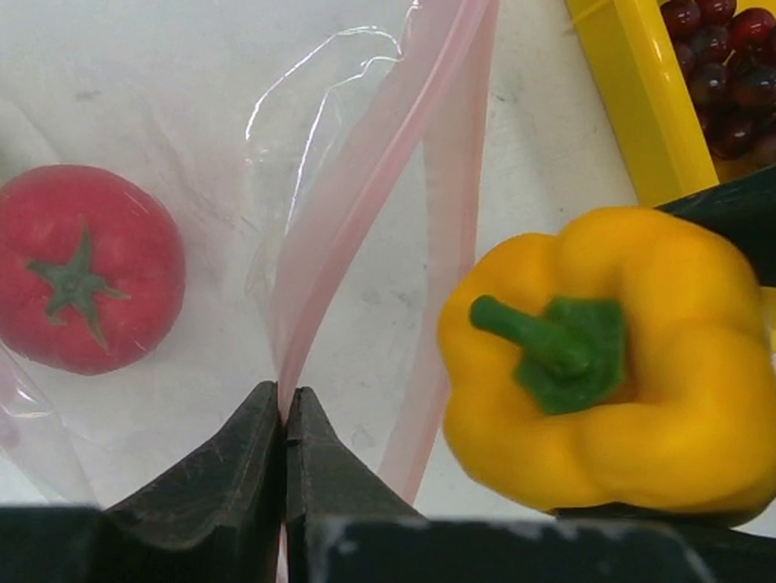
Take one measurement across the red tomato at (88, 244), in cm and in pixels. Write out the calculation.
Physical size: about 7.5 cm
Endpoints: (31, 359), (121, 179)
Size in the image = sqrt((121 - 31)^2 + (359 - 179)^2) = 201 px
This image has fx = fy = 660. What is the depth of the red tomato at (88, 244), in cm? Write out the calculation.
Distance = focal length * physical size / size in the image = 660 * 7.5 / 201 = 24.6 cm
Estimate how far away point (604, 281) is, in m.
0.142
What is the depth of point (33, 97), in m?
0.304
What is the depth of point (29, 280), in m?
0.234
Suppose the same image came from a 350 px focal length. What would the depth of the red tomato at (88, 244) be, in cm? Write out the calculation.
Distance = focal length * physical size / size in the image = 350 * 7.5 / 201 = 13.1 cm
